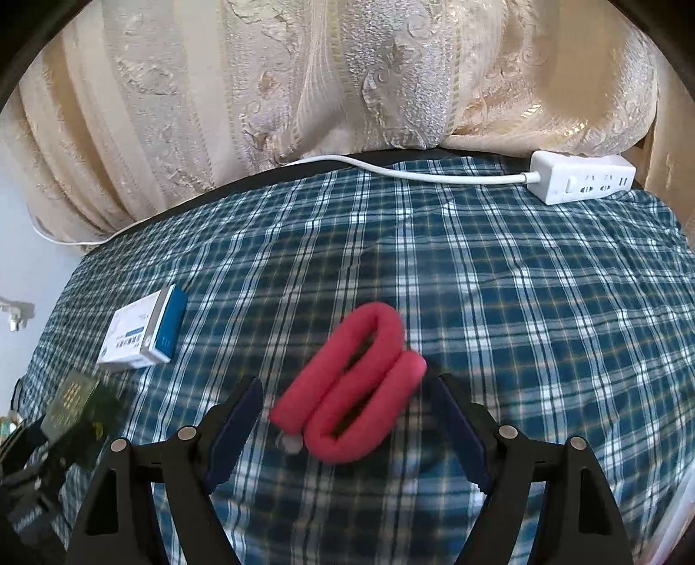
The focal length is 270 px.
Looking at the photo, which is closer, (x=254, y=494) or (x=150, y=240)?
(x=254, y=494)

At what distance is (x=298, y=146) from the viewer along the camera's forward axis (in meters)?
0.28

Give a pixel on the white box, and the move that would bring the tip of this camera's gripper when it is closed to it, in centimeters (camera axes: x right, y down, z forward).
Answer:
(139, 330), offset (-16.7, -1.7, 3.5)

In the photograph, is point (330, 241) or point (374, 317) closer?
point (374, 317)

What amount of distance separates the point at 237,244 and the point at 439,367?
0.20m

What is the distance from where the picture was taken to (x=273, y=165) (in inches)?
12.51

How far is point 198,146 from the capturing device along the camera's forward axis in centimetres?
28.3

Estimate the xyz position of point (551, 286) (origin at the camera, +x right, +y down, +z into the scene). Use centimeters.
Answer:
(13.1, -1.3, 13.7)

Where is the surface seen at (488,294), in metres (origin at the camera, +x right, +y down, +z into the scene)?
(0.083, -0.007, 0.145)

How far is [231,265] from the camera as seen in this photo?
216mm

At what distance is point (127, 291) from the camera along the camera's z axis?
0.25 metres

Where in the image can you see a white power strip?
(582,181)

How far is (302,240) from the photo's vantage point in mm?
213

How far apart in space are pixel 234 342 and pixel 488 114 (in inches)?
12.70

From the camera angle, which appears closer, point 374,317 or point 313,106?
point 374,317

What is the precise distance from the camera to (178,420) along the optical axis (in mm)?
136

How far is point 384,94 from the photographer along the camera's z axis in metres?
0.19

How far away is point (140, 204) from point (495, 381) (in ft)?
1.90

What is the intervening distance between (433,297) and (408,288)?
16 mm
